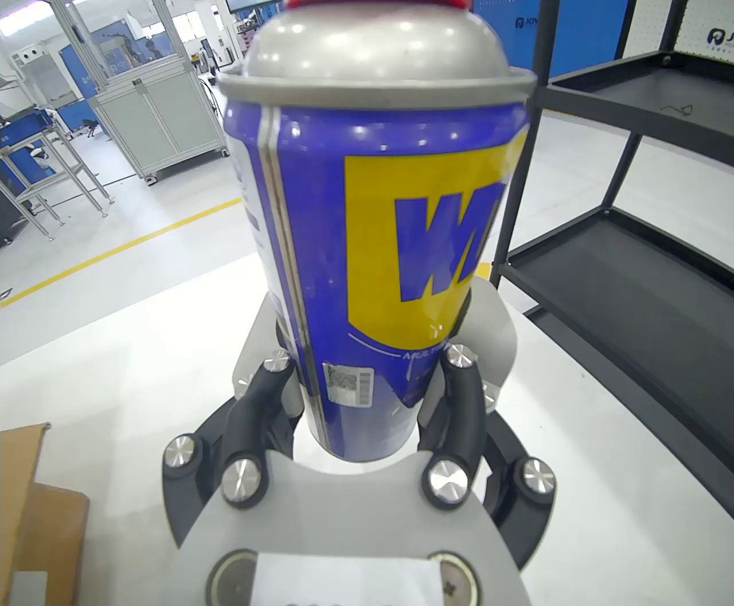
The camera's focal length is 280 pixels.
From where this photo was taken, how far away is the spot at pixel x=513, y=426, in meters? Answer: about 0.231m
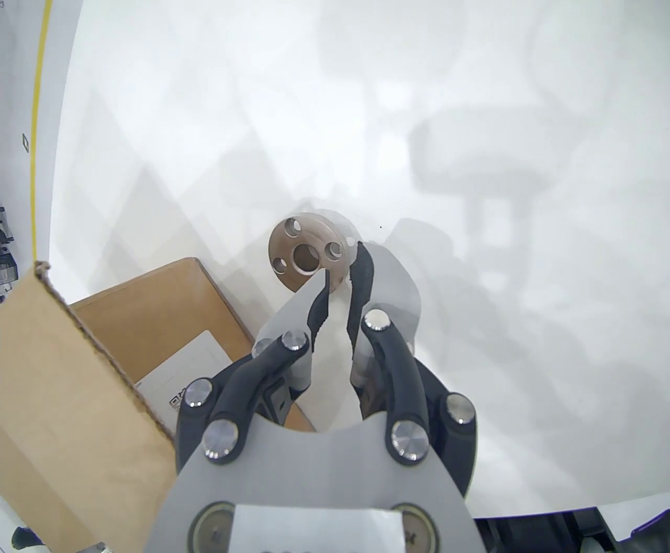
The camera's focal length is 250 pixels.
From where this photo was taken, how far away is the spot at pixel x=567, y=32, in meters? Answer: about 0.087m
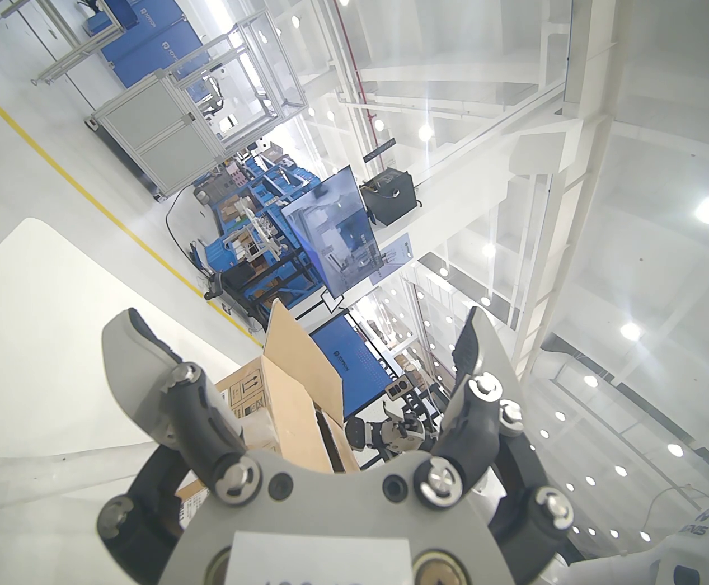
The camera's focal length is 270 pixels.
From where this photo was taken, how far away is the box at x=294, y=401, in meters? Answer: about 0.391m
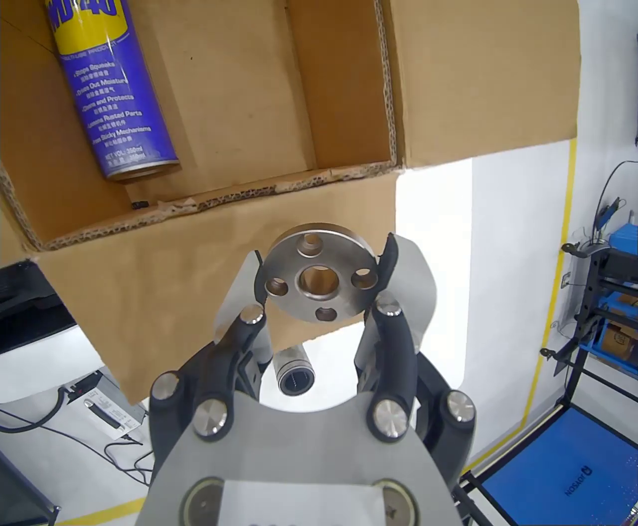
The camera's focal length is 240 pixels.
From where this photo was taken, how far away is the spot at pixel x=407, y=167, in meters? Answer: about 0.169m
